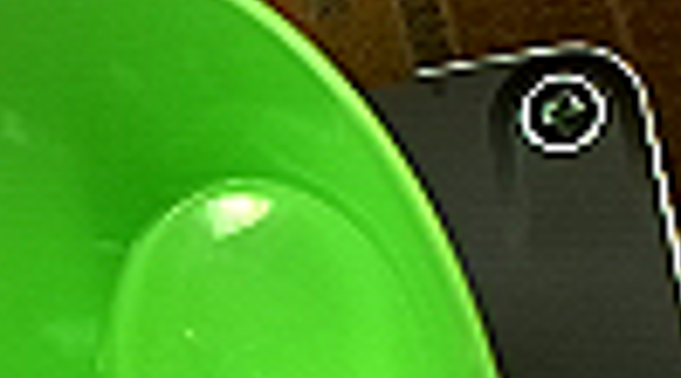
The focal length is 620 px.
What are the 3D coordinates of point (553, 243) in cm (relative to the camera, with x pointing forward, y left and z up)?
(43.8, -15.3, -4.0)

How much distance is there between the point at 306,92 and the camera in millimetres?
142

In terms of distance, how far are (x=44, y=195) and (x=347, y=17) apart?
65.0 cm

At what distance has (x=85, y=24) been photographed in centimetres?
16.3

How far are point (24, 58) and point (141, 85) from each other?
31mm

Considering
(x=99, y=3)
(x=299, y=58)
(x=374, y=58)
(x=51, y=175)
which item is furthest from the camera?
(x=374, y=58)

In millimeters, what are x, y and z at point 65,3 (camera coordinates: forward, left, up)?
(159, 67, 45)

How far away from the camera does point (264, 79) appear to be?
0.152 meters

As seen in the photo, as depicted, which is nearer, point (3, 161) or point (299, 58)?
point (299, 58)

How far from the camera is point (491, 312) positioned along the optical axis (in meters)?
0.441

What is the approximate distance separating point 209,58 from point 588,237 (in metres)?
0.348

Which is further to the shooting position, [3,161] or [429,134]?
[429,134]

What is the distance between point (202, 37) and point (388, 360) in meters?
0.091

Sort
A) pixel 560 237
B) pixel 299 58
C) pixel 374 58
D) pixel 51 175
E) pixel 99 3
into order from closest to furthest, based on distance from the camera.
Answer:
pixel 299 58, pixel 99 3, pixel 51 175, pixel 560 237, pixel 374 58

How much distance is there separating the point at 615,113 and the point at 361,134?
0.365m

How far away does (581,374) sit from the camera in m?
0.410

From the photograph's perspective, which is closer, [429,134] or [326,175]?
[326,175]

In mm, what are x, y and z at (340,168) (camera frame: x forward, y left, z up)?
(152, 0, 5)

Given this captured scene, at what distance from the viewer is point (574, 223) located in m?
0.434

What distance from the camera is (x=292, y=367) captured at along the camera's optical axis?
164 millimetres

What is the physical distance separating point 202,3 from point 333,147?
43 millimetres

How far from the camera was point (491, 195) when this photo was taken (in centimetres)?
46.2

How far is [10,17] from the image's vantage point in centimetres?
16.3
